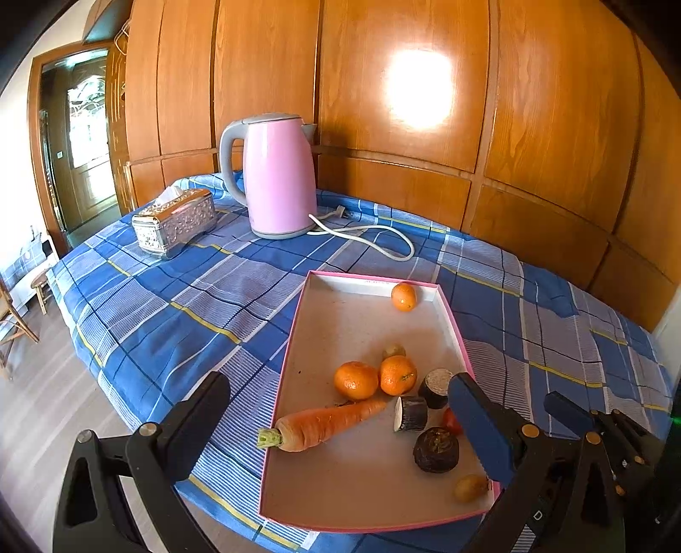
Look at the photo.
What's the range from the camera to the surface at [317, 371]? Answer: ~263 millimetres
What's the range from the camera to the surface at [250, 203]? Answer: ~470 millimetres
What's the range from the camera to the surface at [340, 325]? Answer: ~317 millimetres
